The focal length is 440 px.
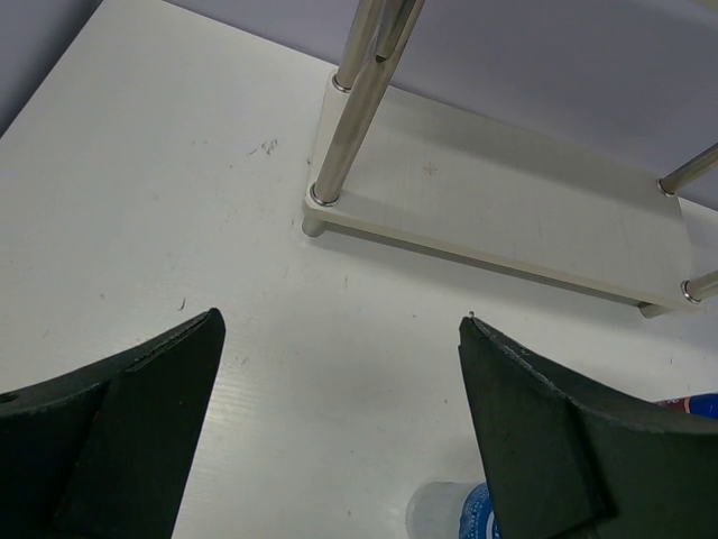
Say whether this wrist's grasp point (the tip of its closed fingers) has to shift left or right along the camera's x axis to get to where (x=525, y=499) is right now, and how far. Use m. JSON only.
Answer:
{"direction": "right", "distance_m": 0.041}

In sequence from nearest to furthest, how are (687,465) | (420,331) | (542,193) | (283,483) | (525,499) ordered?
(687,465) → (525,499) → (283,483) → (420,331) → (542,193)

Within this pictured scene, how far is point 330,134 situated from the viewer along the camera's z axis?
46.8cm

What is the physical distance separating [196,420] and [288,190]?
1.303 feet

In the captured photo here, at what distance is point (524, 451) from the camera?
0.303 feet

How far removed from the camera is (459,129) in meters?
0.528

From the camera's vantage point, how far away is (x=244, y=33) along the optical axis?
0.580 m

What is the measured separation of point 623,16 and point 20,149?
0.655 meters

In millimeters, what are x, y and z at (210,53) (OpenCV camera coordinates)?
(-185, -276, 550)

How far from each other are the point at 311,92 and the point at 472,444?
0.461m

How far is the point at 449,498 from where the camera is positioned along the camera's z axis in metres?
0.350

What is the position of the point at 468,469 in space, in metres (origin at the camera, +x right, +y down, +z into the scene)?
(0.109, 0.193, 0.428)

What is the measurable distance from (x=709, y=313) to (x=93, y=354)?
764 millimetres

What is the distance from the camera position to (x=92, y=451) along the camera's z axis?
0.077m

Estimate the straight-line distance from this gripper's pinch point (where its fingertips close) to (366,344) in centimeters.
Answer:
30.7

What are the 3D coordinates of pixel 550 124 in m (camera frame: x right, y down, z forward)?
(0.276, -0.212, 0.624)

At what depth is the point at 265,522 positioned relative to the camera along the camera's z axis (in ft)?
1.184

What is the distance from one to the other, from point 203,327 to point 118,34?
0.551m

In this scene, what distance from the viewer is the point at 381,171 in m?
0.466

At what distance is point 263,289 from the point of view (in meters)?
0.443

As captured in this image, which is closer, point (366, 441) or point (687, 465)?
point (687, 465)

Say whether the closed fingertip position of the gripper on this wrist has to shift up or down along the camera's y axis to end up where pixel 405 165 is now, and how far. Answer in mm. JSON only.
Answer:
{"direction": "up", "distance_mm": 134}

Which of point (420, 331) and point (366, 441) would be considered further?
point (420, 331)

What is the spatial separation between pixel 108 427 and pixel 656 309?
65.4 centimetres

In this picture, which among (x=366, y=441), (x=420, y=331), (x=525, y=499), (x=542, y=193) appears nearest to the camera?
(x=525, y=499)

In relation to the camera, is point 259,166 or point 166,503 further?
point 259,166

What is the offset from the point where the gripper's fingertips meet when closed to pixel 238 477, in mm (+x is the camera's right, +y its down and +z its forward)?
(-95, 156, 220)
